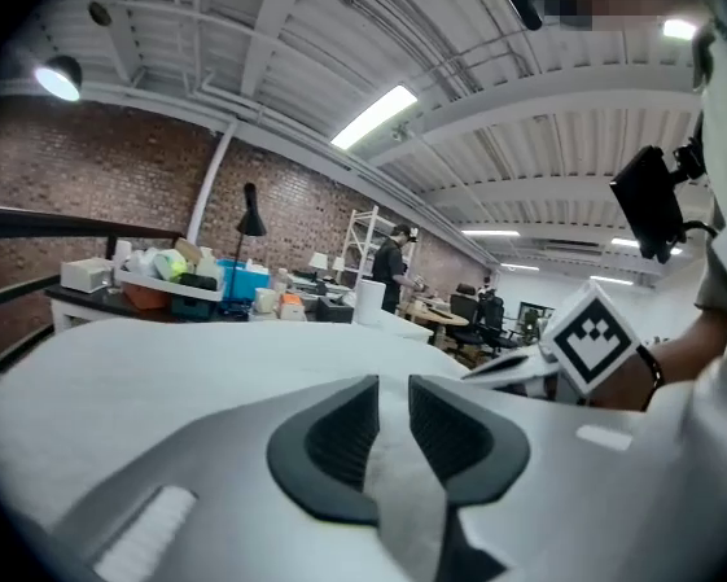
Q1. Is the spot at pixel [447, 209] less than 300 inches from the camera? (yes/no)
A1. Yes.

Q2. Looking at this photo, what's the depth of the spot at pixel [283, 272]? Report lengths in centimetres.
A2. 105.8 centimetres.

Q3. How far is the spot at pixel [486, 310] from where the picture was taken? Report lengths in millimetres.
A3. 3185 millimetres.

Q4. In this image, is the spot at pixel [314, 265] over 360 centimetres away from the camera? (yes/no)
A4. No.

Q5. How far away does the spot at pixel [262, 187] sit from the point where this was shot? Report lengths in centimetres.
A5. 234.5 centimetres.

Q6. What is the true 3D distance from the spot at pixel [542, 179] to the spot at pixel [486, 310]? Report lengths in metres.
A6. 2.382 metres.

